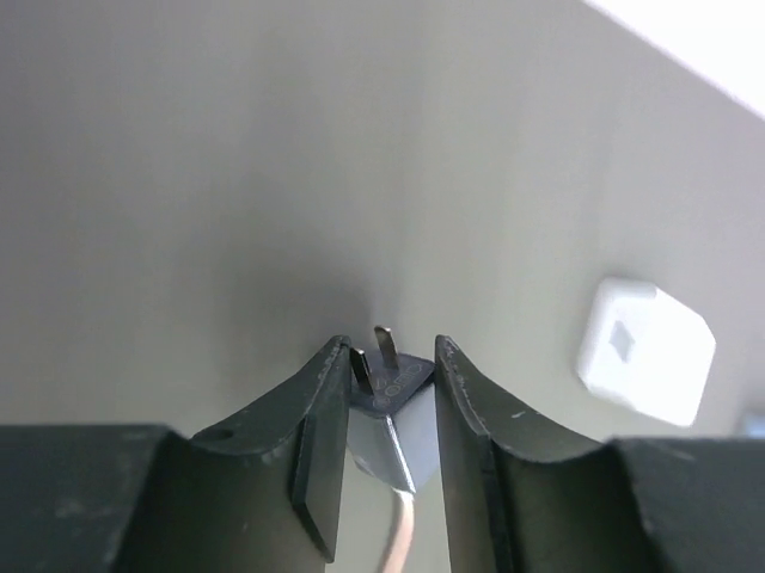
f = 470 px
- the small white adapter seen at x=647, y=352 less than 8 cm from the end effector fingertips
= no
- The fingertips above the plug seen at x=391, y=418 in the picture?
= yes
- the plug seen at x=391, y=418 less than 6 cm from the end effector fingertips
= yes
